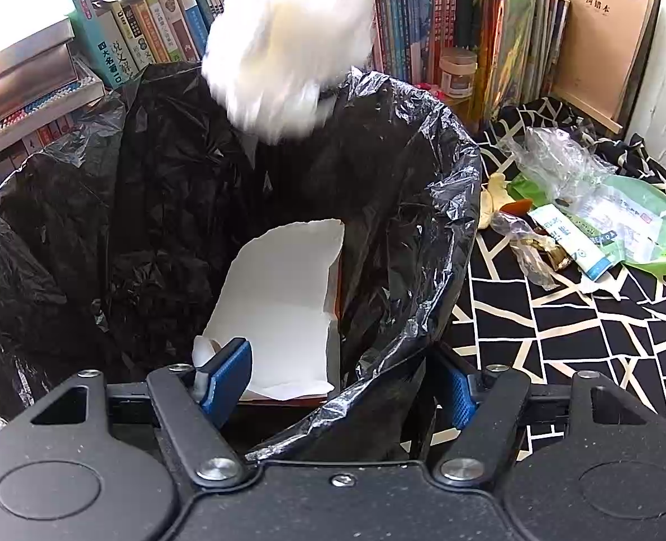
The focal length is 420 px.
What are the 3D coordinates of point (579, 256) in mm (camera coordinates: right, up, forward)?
(267, 20, 448)

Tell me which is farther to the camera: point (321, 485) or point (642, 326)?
point (642, 326)

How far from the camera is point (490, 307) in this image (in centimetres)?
40.9

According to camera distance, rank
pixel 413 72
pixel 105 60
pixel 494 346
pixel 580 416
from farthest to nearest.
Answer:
pixel 413 72
pixel 494 346
pixel 105 60
pixel 580 416

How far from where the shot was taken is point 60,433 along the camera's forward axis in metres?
0.074

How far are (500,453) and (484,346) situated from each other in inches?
12.59

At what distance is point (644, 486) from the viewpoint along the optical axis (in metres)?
0.058

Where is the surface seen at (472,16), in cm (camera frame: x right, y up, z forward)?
(19.6, 36.7, 55.8)

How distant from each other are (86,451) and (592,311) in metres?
0.452

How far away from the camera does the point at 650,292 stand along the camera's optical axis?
1.385ft

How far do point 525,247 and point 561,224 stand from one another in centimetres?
6.4

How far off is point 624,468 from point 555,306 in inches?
15.00

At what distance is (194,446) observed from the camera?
0.255ft

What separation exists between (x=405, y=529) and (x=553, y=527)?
22 mm

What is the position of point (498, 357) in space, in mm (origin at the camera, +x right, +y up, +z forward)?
(141, -72, 368)

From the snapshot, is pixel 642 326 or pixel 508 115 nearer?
pixel 642 326

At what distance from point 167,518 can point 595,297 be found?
1.527 ft

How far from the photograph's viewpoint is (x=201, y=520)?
0.059m

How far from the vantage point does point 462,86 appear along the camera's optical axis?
23.23 inches

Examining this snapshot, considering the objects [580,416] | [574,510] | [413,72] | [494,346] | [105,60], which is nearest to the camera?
[574,510]

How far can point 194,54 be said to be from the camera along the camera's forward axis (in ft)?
0.985

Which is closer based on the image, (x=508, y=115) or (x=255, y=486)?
(x=255, y=486)

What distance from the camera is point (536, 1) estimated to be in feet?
1.910
